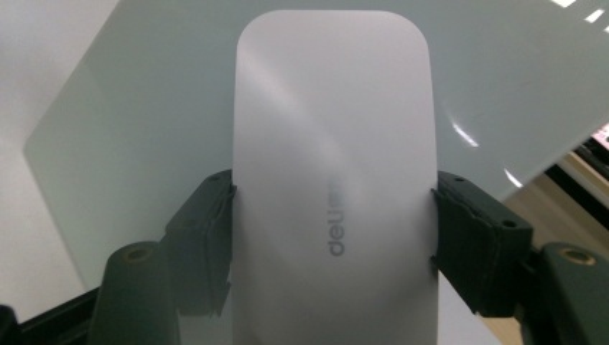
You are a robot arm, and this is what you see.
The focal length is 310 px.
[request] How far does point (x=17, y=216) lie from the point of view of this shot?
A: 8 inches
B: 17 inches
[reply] A: 8 inches
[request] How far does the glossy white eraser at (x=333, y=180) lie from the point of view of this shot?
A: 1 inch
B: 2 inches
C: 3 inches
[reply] C: 3 inches
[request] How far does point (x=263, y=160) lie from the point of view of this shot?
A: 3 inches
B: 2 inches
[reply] A: 3 inches
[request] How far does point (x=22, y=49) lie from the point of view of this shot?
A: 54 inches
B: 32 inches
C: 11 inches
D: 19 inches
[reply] C: 11 inches
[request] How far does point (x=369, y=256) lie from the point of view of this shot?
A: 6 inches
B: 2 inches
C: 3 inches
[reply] C: 3 inches
